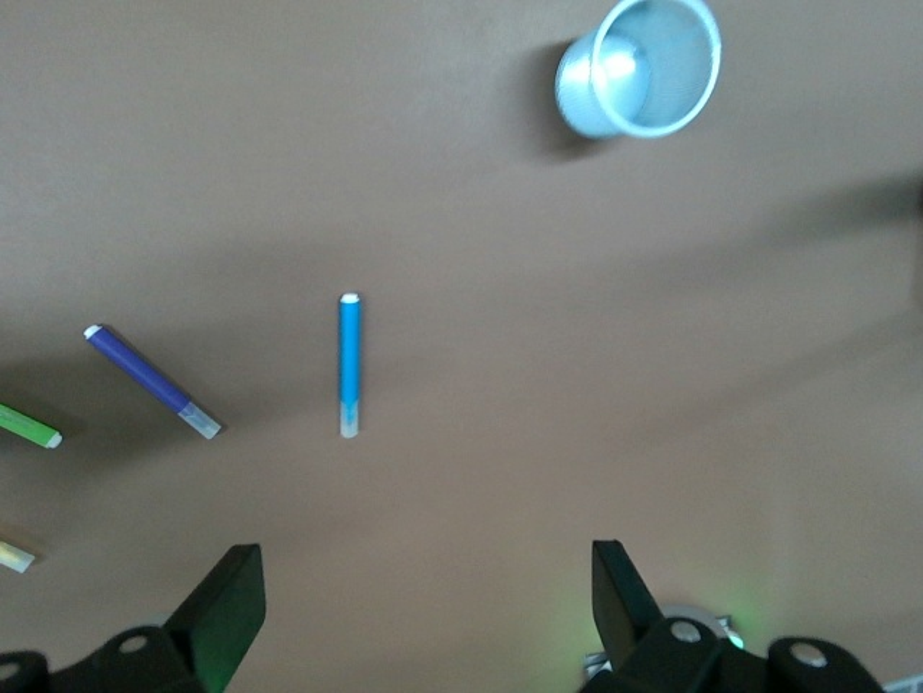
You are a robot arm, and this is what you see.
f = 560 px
Euclidean distance to the light blue translucent cup at [639, 75] from fingertips	429 mm.
measured fingertip distance to the blue marker at [97, 335]	410 mm.
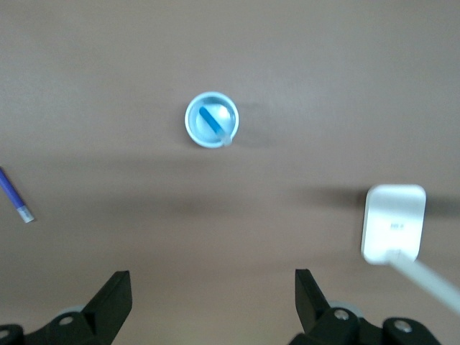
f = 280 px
Euclidean distance to the light blue cup at [211, 114] from fingertips	422 mm.
measured fingertip distance to the bright blue marker at [226, 139]	325 mm.
